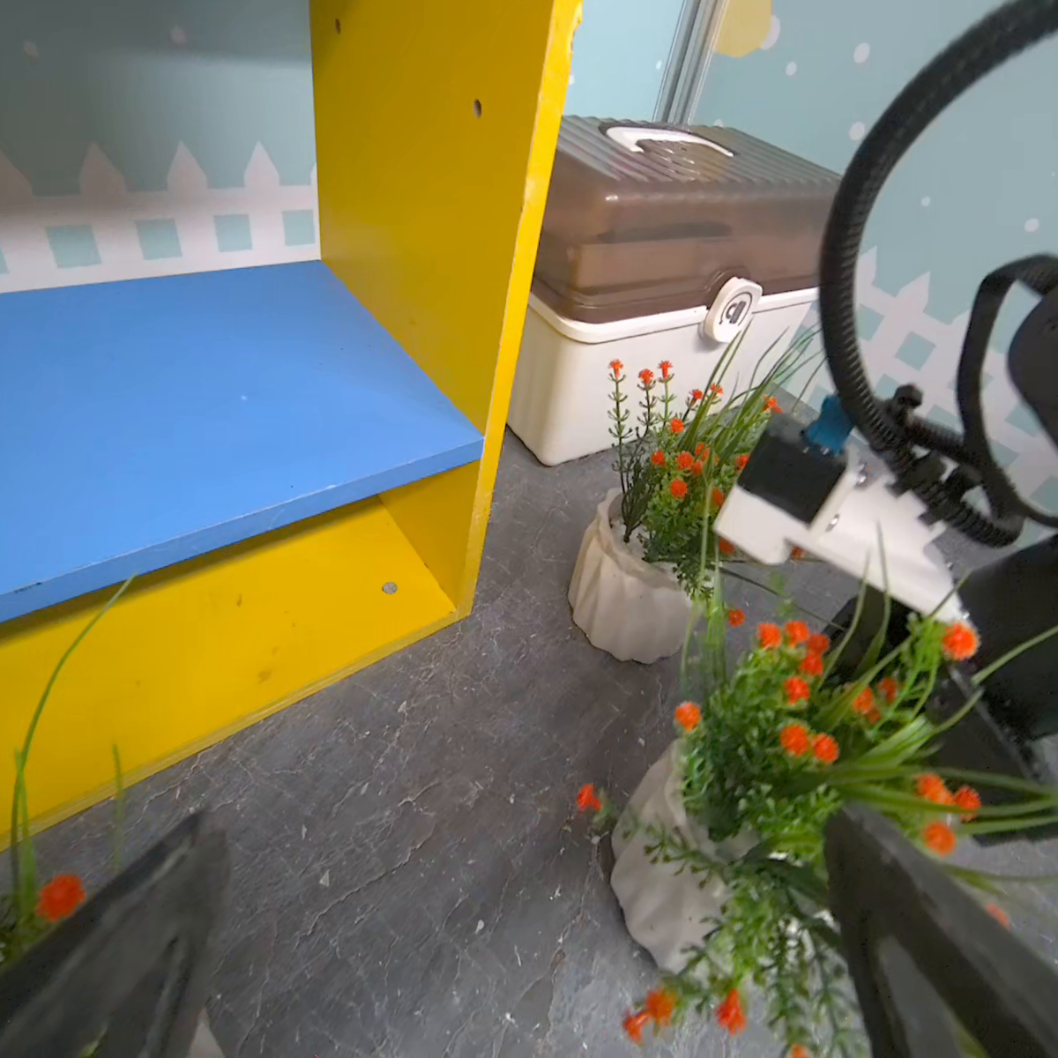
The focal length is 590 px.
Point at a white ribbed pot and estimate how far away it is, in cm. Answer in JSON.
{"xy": [630, 604], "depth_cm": 37.0}
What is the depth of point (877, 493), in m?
0.21
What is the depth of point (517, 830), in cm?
30.9
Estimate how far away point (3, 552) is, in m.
0.20
